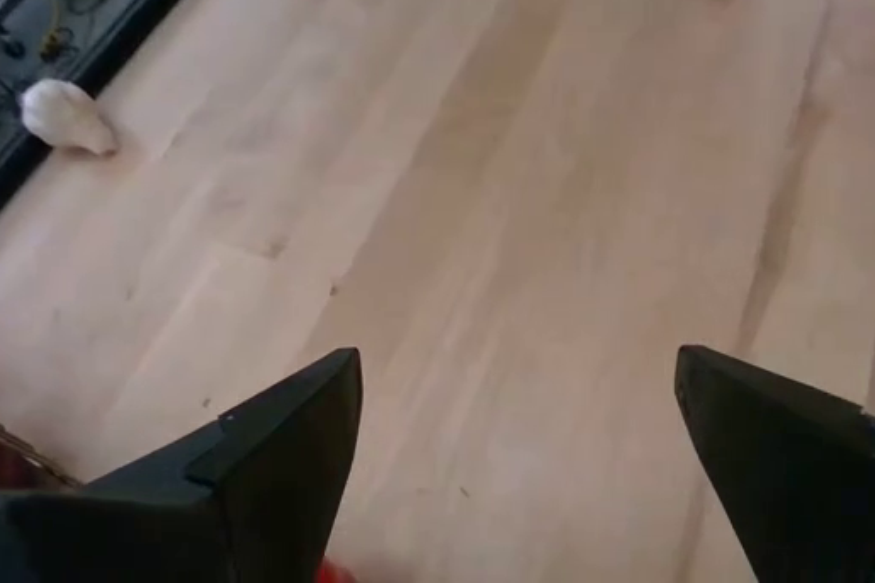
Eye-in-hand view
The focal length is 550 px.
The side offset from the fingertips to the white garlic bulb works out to 29.4 centimetres left.
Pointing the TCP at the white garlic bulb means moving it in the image up.
